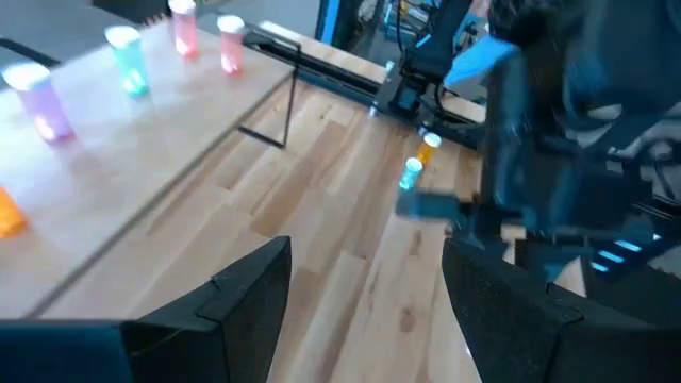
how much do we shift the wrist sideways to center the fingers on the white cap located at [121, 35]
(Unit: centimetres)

22.1 cm to the left

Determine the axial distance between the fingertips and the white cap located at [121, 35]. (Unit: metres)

0.259 m

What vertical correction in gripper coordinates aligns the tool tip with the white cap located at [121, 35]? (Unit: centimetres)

8.7 cm up

